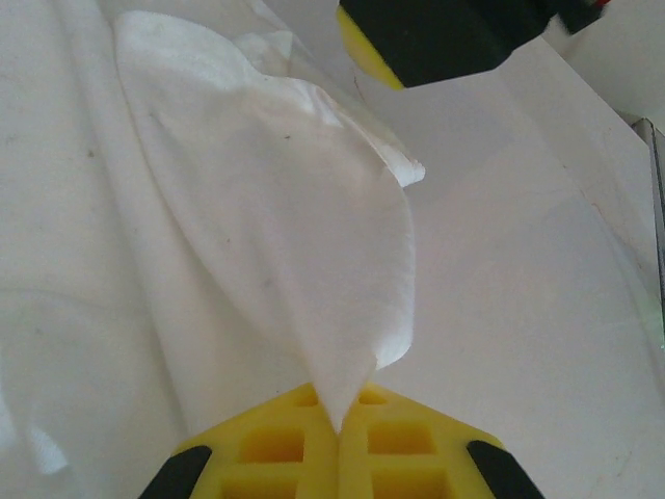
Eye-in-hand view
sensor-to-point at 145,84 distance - 5.8 inches
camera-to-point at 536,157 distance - 11.6 inches
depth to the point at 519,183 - 10.4 inches
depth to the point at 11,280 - 4.3 inches
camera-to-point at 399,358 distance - 5.8 inches
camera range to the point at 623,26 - 16.9 inches
